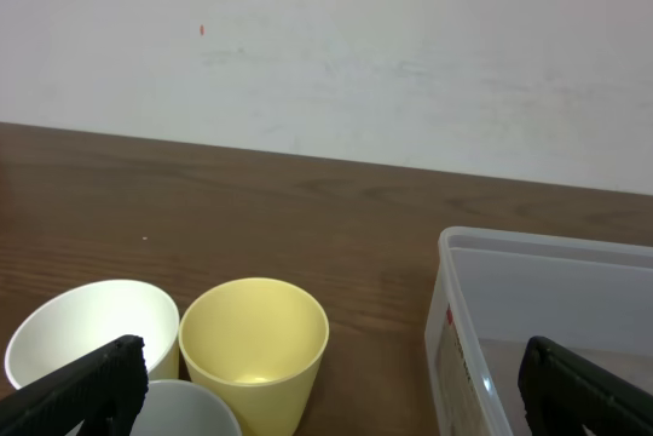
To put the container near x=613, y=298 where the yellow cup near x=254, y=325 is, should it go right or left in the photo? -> left
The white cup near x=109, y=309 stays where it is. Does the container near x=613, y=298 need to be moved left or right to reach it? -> left
